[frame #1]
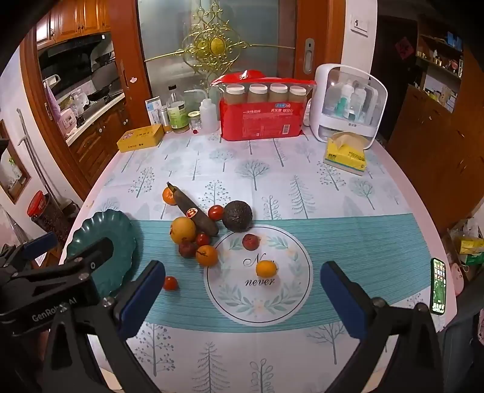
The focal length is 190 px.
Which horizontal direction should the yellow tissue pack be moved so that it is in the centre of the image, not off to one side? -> right
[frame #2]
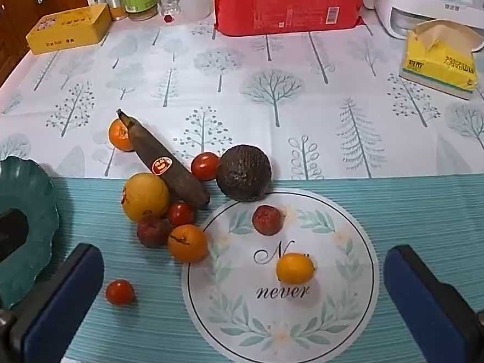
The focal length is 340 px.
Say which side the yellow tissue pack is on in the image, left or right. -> right
